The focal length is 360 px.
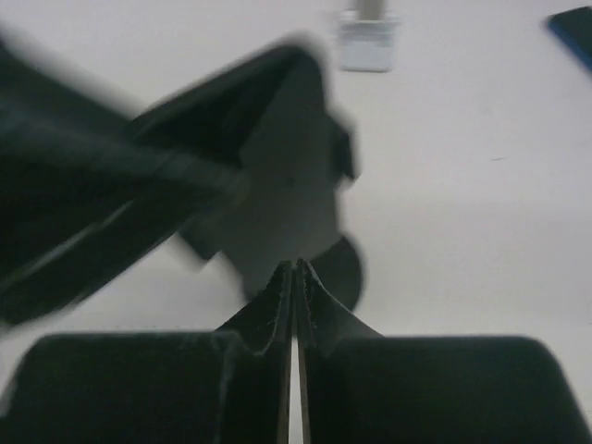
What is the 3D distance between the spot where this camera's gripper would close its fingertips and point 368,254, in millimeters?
202

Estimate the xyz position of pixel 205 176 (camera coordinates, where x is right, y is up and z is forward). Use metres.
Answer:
(-0.034, 0.019, 0.133)

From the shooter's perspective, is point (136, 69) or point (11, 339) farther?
point (136, 69)

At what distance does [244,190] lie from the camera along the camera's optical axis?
163 millimetres

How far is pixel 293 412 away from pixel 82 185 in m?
0.250

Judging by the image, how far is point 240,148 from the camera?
0.144 metres

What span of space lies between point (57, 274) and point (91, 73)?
1.517 ft

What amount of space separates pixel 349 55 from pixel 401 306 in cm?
31.3

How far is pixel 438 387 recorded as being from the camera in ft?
0.100

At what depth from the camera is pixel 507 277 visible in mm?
322

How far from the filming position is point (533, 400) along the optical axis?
3.0cm

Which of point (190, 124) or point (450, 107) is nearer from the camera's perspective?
point (190, 124)

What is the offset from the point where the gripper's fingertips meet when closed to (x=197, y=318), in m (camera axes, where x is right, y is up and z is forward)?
(-0.088, -0.065, 0.173)

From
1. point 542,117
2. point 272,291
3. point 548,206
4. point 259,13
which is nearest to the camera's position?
point 272,291

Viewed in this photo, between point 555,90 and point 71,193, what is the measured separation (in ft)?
1.641

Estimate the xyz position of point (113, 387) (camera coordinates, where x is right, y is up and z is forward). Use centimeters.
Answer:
(-1.6, -1.4, 3.1)

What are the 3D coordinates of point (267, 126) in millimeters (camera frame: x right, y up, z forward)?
(-12, 40, 144)

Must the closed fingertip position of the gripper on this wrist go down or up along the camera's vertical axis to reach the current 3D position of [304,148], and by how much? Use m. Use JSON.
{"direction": "up", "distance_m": 0.054}

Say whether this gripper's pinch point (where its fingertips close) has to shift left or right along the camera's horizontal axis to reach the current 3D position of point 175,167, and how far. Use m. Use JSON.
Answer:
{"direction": "left", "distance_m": 0.039}

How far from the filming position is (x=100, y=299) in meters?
0.335

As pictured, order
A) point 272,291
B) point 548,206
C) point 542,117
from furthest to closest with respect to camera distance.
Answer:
point 542,117
point 548,206
point 272,291

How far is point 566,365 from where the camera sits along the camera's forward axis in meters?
0.288

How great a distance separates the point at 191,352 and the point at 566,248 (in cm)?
39.4

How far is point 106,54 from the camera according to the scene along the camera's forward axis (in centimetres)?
48.4

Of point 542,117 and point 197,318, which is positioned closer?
point 197,318

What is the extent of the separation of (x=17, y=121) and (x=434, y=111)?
0.409 m

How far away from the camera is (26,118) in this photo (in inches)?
3.21
